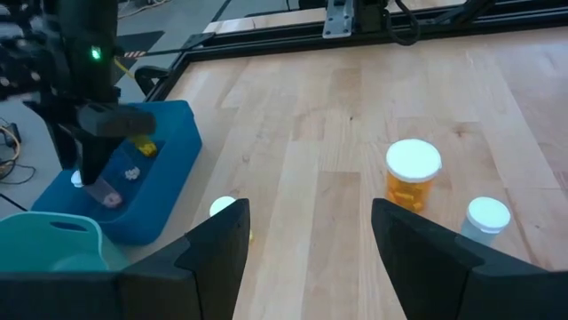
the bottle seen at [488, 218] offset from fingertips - Right 138mm, then down 54mm, then forward 86mm
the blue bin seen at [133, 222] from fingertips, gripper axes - Left 165mm, then down 100mm, then forward 153mm
